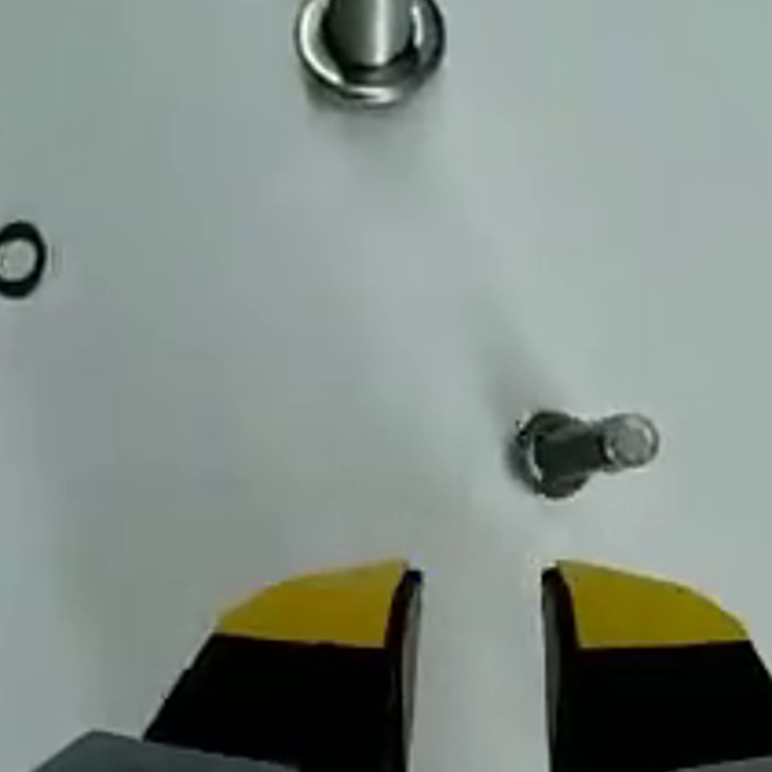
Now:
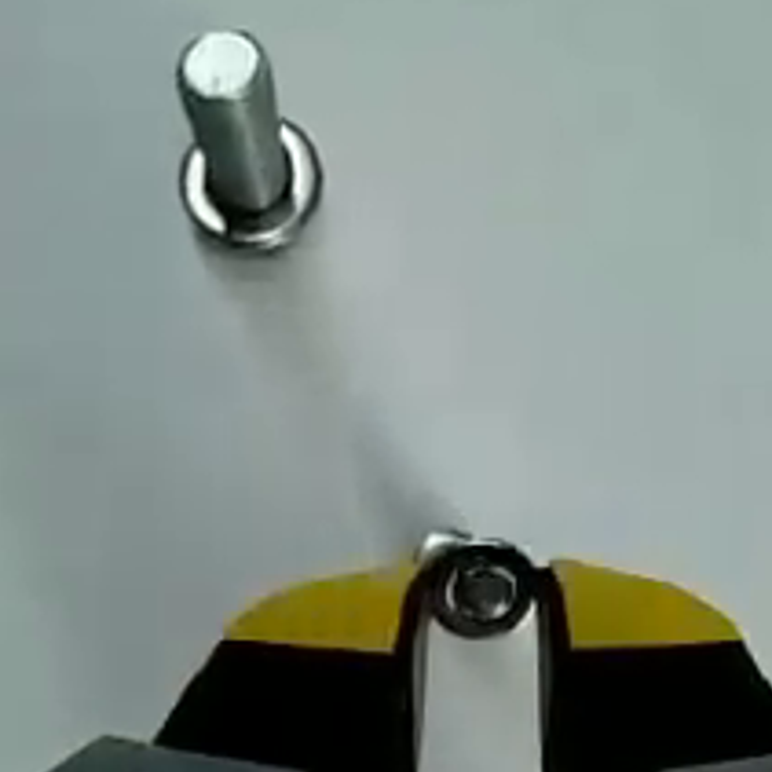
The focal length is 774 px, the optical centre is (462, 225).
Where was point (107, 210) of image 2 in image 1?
[209, 63]
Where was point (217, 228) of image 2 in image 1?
[331, 79]
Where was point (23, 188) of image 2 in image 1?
[118, 38]
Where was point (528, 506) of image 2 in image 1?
[636, 397]
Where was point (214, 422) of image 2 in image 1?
[310, 285]
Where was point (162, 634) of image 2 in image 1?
[233, 514]
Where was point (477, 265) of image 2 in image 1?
[595, 146]
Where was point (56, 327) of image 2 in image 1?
[144, 179]
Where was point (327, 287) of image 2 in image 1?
[440, 154]
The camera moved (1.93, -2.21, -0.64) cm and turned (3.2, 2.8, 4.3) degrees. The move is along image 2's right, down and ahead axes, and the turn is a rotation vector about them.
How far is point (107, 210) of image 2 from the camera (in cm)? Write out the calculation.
In image 1: (209, 63)
Lens distortion: too large to triangulate
Estimated depth ≈ 19.6 cm
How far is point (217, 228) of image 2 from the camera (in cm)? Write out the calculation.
In image 1: (331, 79)
Lens distortion: too large to triangulate
Estimated depth ≈ 18.5 cm
